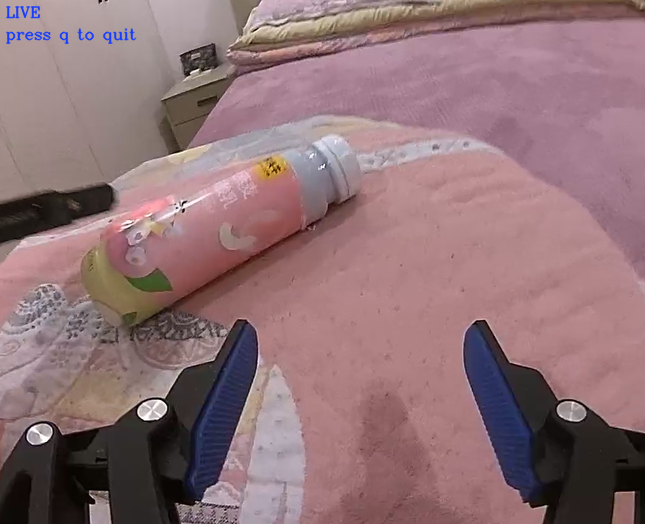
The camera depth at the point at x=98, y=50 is 145.5 centimeters.
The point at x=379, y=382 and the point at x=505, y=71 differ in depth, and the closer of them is the point at x=379, y=382.
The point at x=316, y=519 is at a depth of 13.0 centimeters.
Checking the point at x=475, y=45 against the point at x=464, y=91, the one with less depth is the point at x=464, y=91.
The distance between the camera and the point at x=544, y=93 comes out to 73.0 centimeters.
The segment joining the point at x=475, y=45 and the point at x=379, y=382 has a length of 122.0 centimeters.
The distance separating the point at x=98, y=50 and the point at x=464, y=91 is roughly 157.4 centimeters.
